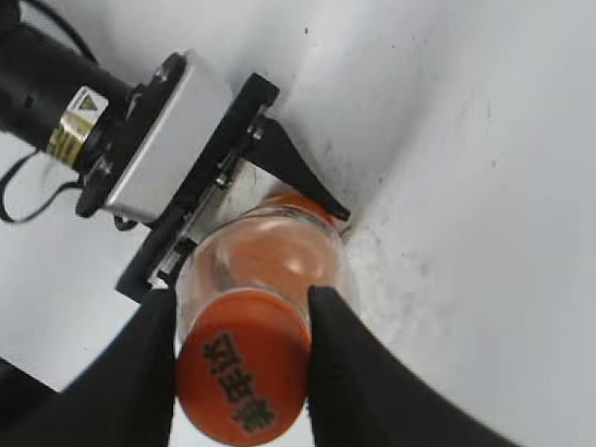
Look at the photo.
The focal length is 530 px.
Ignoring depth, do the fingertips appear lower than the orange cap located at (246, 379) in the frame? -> No.
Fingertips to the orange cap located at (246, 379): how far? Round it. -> Close to 2 centimeters.
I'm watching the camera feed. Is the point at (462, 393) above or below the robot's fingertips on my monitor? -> The point at (462, 393) appears below the robot's fingertips in the photo.
